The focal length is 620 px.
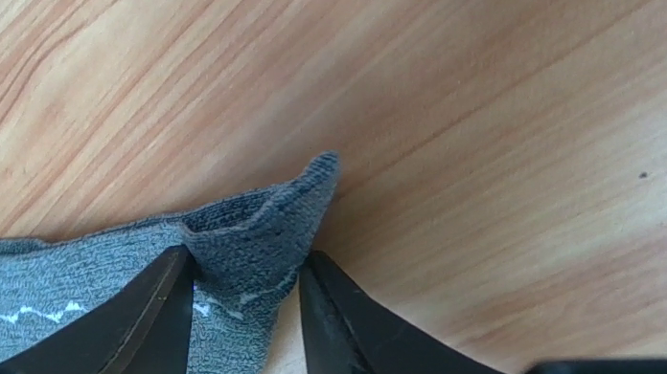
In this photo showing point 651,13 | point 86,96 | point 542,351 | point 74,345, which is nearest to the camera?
point 74,345

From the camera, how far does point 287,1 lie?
138mm

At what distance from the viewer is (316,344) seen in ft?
0.432

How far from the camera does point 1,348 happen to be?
0.196 m

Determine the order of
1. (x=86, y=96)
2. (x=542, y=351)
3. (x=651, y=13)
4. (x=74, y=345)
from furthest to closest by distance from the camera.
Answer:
1. (x=86, y=96)
2. (x=542, y=351)
3. (x=651, y=13)
4. (x=74, y=345)

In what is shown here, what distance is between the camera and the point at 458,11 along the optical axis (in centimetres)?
12.7

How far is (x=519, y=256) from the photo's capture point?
5.31 inches

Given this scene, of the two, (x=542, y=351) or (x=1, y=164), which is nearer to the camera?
(x=542, y=351)

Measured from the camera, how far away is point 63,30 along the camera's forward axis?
0.161 metres

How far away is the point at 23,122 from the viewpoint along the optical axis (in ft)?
0.573

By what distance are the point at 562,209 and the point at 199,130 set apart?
8.5 centimetres

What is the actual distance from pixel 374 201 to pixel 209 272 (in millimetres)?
43

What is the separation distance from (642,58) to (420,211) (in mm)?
51

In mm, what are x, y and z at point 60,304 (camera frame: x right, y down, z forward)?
(-83, 36, 177)

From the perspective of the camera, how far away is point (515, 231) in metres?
0.134

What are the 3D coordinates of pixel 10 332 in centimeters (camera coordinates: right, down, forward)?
(-10.7, 4.8, 19.1)

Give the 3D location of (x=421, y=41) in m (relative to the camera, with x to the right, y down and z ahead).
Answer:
(0.017, -0.030, 0.131)

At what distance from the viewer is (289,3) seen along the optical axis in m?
0.138

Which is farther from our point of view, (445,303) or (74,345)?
(445,303)

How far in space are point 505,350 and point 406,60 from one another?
67 millimetres

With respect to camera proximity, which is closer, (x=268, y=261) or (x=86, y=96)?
(x=268, y=261)

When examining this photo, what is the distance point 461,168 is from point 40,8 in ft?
0.394
